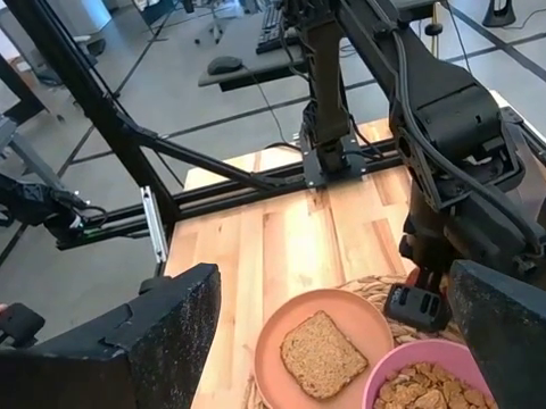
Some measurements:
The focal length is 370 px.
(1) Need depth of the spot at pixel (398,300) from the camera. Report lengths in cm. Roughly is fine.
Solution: 36
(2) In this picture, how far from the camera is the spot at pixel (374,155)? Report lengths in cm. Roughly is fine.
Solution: 76
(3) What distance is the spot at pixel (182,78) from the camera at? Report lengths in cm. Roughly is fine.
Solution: 388
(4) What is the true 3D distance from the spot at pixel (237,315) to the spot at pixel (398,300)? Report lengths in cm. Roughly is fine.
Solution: 31
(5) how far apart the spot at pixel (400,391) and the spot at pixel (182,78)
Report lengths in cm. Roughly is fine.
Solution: 395
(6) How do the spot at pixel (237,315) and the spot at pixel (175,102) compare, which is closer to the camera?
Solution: spot at pixel (237,315)
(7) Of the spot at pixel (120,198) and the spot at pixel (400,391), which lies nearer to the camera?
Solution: spot at pixel (400,391)
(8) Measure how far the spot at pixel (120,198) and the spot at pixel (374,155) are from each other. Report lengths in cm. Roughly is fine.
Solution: 225
